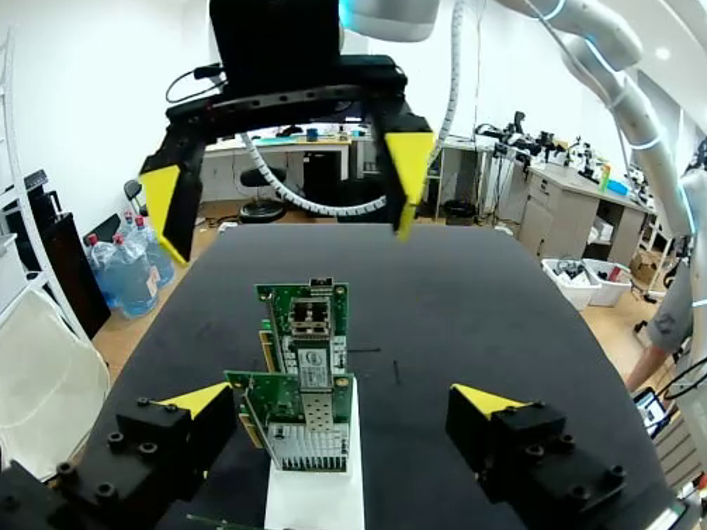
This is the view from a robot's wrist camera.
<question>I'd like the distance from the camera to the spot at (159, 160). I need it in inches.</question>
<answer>4.4in</answer>
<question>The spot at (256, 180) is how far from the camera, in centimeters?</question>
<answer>196.9cm</answer>
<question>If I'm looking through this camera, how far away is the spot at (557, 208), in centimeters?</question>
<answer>153.2cm</answer>
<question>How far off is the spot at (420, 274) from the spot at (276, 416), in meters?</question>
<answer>0.384m</answer>
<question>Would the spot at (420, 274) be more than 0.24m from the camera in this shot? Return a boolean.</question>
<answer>True</answer>
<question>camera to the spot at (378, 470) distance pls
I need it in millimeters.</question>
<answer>217mm</answer>
